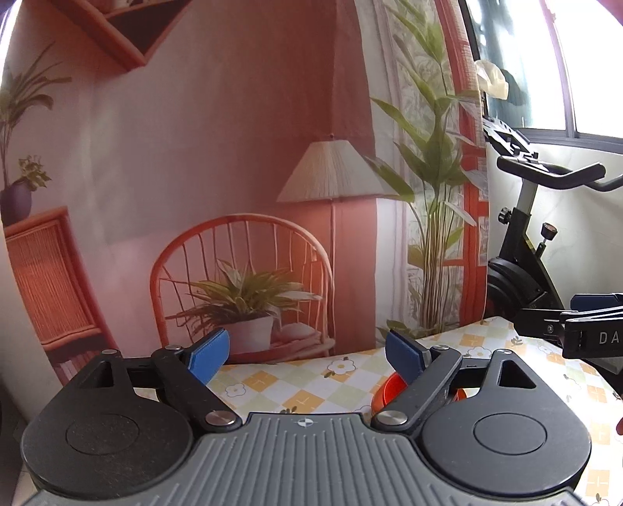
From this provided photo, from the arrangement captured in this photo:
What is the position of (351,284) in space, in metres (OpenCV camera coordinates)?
(0.111, 0.051, 0.704)

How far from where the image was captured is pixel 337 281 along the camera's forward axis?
693 mm

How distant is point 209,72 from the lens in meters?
0.45

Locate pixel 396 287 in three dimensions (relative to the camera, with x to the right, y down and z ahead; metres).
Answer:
(0.241, 0.062, 0.742)

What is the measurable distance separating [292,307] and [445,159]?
54.8 centimetres

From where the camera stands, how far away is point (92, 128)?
409mm

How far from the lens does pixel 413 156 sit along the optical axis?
0.64 metres

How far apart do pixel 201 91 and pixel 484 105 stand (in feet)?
4.20

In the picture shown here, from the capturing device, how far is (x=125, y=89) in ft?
1.34

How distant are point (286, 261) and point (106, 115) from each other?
50.0cm

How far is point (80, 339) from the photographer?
0.53 m

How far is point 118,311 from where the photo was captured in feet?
1.81

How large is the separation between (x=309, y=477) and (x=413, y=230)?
2.378 ft

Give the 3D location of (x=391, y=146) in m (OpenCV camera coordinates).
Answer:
(0.198, -0.269, 0.615)

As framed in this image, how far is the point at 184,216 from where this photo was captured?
53.1 centimetres

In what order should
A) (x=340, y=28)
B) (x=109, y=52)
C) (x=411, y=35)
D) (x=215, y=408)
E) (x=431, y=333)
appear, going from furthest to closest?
(x=431, y=333) → (x=411, y=35) → (x=340, y=28) → (x=109, y=52) → (x=215, y=408)

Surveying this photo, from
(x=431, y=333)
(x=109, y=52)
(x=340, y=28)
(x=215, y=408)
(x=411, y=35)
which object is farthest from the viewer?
(x=431, y=333)

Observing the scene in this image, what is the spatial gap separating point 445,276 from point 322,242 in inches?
15.39

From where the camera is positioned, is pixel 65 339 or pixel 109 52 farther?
pixel 65 339

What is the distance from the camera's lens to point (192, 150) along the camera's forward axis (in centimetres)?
49.5

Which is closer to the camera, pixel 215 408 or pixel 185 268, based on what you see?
pixel 215 408

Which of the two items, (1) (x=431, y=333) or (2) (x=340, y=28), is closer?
(2) (x=340, y=28)

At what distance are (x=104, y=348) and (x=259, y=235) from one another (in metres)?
0.48
